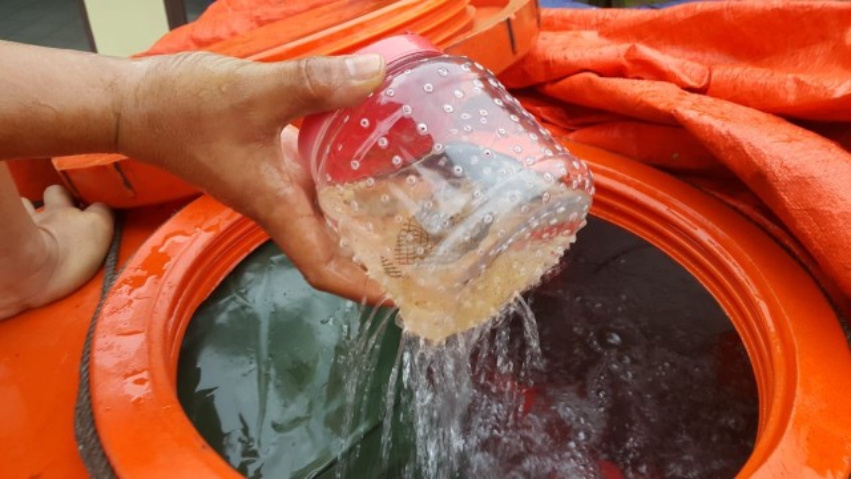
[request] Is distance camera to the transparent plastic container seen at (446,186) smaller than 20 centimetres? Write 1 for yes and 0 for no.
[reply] 0
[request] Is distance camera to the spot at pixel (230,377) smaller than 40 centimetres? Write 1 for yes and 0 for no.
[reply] 0
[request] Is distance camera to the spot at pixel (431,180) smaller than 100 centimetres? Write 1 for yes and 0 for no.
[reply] 1
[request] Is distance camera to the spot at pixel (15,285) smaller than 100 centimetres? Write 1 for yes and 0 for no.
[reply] 1
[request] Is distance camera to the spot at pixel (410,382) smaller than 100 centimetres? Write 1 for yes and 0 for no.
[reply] 1
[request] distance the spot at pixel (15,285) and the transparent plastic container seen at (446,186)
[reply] about 12.1 inches
